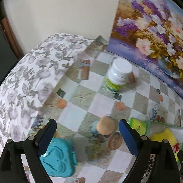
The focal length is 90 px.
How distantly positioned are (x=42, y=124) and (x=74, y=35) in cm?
49.0

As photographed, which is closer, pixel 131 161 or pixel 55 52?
pixel 131 161

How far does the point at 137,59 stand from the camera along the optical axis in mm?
330

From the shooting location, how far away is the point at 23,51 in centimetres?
83.4

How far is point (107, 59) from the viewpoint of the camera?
34.1 centimetres

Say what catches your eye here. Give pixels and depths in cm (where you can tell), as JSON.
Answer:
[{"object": "teal pouch", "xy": [58, 157], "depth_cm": 10.5}, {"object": "tan round puff", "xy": [107, 126], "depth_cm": 20.6}, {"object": "green tissue pack", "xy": [138, 126], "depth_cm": 20.1}, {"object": "teal-rimmed tray", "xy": [164, 125]}, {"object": "white bottle", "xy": [118, 76], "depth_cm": 19.4}]

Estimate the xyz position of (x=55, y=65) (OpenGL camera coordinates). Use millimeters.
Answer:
(-142, 106, -310)

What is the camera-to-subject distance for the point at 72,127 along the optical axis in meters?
0.213

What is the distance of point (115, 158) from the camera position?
0.179 meters

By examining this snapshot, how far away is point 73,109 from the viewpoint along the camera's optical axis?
0.773ft

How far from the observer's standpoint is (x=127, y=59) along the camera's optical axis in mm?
355

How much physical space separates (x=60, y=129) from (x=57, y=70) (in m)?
0.206

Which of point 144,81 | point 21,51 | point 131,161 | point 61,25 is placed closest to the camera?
point 131,161

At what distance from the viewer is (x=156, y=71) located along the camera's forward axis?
0.312 meters

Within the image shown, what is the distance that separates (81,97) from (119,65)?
142mm

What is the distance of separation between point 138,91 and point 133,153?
0.262 metres

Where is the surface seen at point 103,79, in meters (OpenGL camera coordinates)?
(0.042, 0.043, -0.292)

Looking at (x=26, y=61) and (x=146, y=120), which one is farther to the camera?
(x=26, y=61)
